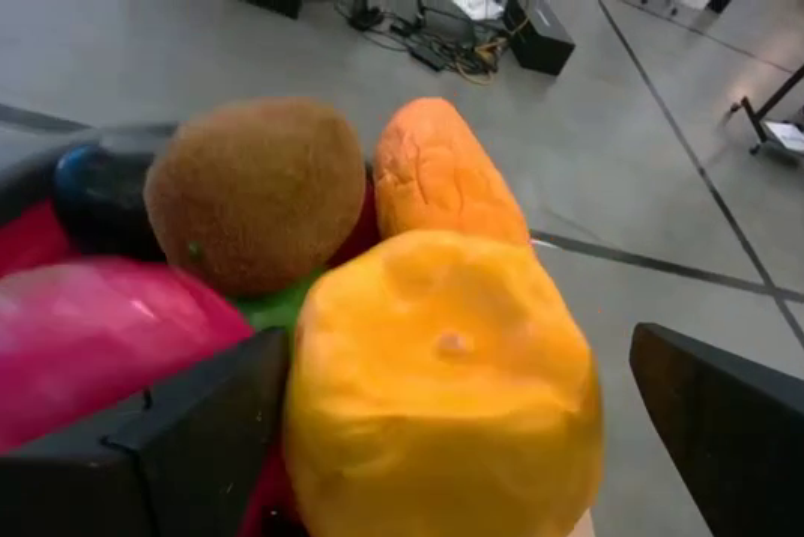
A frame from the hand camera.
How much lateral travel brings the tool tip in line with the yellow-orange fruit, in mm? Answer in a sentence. The left/right displacement of the yellow-orange fruit relative to the tool tip is 7 millimeters to the left.
